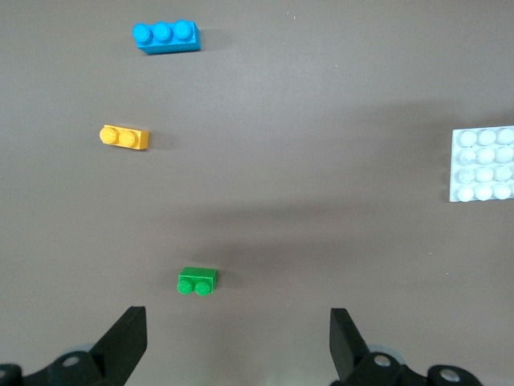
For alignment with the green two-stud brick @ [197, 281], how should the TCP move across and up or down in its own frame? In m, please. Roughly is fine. The sideways and vertical offset from the gripper's axis to the green two-stud brick @ [197, 281] is 0.10 m left and 0.12 m down.
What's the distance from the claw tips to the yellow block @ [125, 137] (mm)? About 425 mm straight-line.
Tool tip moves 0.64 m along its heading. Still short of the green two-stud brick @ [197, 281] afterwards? no
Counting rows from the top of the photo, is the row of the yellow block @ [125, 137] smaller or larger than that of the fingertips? The row number is smaller for the yellow block @ [125, 137].
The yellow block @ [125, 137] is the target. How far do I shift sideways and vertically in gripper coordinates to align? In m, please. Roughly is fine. The sideways and vertical offset from the gripper's axis to the yellow block @ [125, 137] is 0.21 m left and 0.13 m up.
